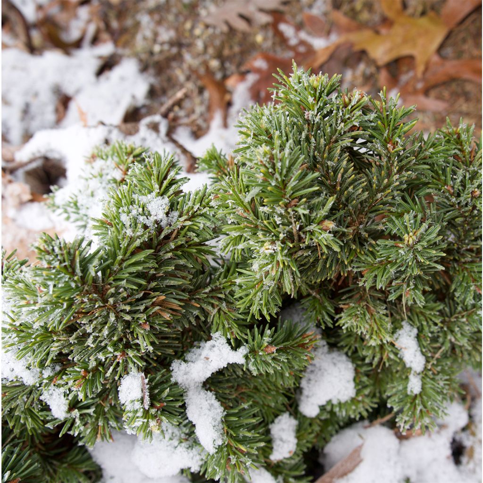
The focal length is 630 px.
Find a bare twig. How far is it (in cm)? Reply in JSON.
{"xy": [144, 393], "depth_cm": 28.1}
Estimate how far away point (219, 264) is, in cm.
30.6
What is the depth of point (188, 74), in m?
0.492
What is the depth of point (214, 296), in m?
0.300
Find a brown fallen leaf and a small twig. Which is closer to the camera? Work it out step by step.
Brown fallen leaf: at (215, 95), depth: about 47.6 cm
Small twig: at (185, 153), depth: about 39.0 cm
Compare the depths: 39.0 < 47.6
Closer: small twig
